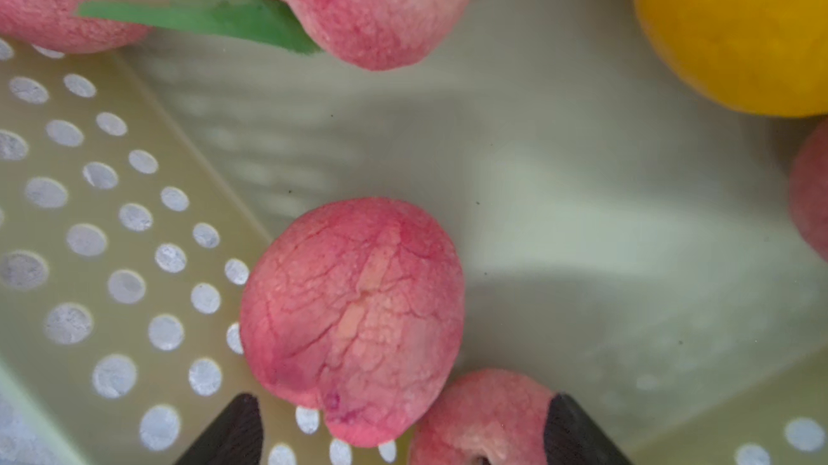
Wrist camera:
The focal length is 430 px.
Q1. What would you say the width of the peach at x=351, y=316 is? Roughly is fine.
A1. Width-wise, the peach at x=351, y=316 comes in at 6 cm.

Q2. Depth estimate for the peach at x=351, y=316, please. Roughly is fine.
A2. The camera sees the peach at x=351, y=316 at a depth of 10 cm.

